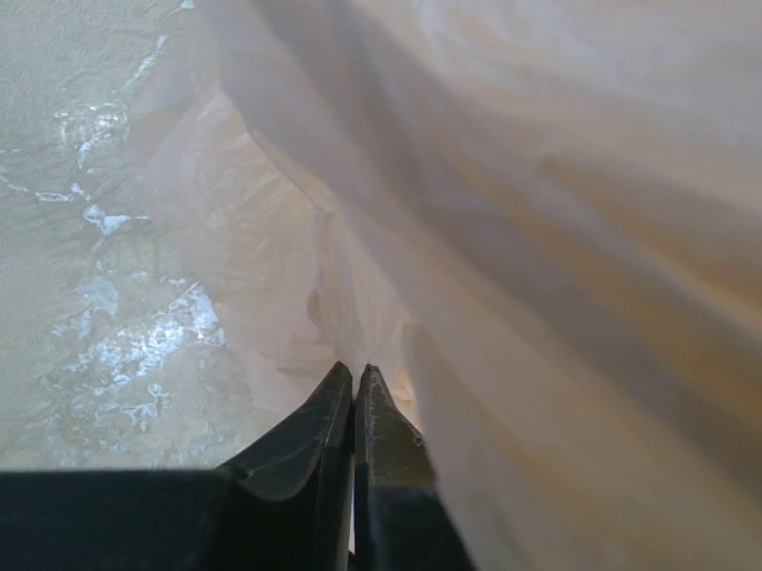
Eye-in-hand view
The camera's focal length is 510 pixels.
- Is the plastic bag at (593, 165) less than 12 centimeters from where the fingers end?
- no
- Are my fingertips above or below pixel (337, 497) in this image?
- above
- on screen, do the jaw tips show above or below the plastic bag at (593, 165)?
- below
